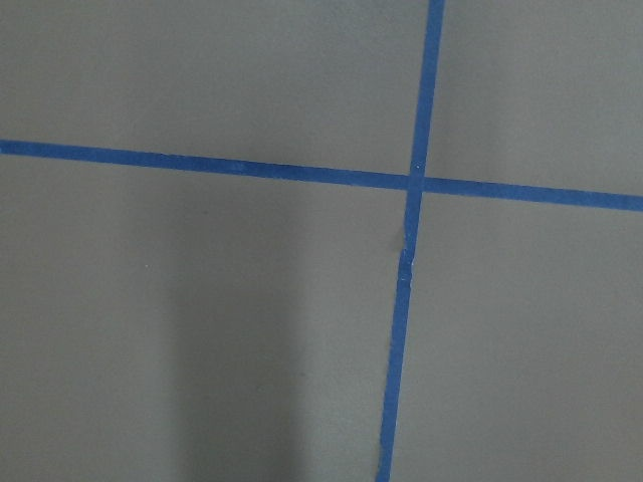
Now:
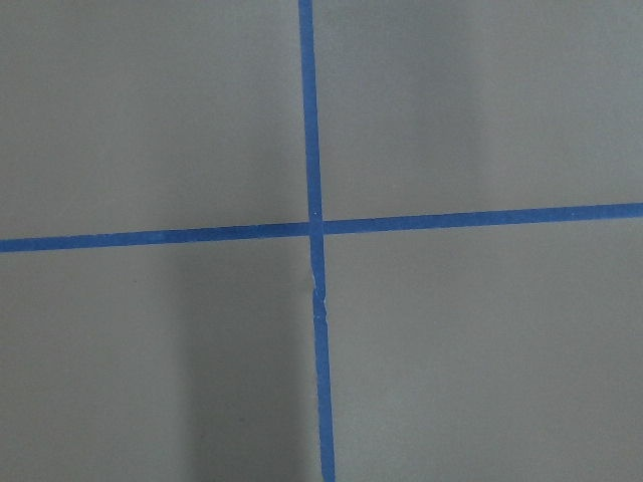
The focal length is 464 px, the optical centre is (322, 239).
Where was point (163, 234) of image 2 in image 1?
[244, 165]
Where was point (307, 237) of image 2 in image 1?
[405, 192]
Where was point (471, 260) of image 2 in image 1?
[576, 242]
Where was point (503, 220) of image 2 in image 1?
[618, 205]
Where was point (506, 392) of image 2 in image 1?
[586, 384]
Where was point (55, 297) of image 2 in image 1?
[114, 217]
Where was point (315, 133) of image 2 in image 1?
[432, 77]
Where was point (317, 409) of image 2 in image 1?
[386, 375]
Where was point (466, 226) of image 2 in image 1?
[578, 205]
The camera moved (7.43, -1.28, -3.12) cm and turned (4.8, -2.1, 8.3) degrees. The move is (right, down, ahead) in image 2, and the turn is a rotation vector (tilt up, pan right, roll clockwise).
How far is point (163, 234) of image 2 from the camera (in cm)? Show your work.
Same point in image 1: (244, 165)
Lens distortion: small
With the camera's turn undone = (244, 165) rotated by (-4.8, 2.1, -8.3) degrees = (255, 215)
Shift in x = 255 − 163 = 92 px
Pixels from centre = 255 − 322 = -67 px
Depth = (focal length × move right − pixels from centre × move ahead) ÷ shift = (464 × 7.43 − (-67) × (-3.12)) ÷ 92 = (3447.52 − 209.04) ÷ 92 = 3238.48 ÷ 92 = 35.2 cm
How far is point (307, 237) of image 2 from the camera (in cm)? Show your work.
Same point in image 1: (405, 192)
Lens distortion: small
With the camera's turn undone = (405, 192) rotated by (-4.8, 2.1, -8.3) degrees = (417, 218)
Shift in x = 417 − 307 = 110 px
Pixels from centre = 417 − 322 = 95 px
Depth = (focal length × move right − pixels from centre × move ahead) ÷ shift = (464 × 7.43 − 95 × (-3.12)) ÷ 110 = (3447.52 − (-296.4)) ÷ 110 = 3743.92 ÷ 110 = 34.0 cm
